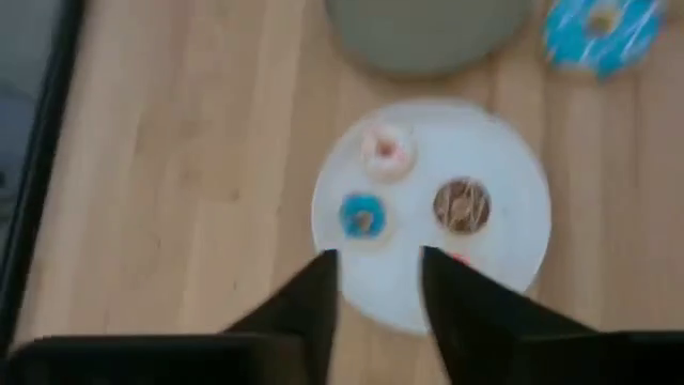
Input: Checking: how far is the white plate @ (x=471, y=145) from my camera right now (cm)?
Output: I'd say 32.0 centimeters.
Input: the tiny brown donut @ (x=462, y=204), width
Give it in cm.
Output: Probably around 4.9 centimeters.
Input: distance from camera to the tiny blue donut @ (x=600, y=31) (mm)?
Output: Roughly 299 millimeters.
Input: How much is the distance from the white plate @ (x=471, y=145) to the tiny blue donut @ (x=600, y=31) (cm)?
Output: Straight line: 14.5 centimeters.
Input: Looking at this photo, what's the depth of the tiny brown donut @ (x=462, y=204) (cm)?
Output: The tiny brown donut @ (x=462, y=204) sits about 31.4 centimeters away.
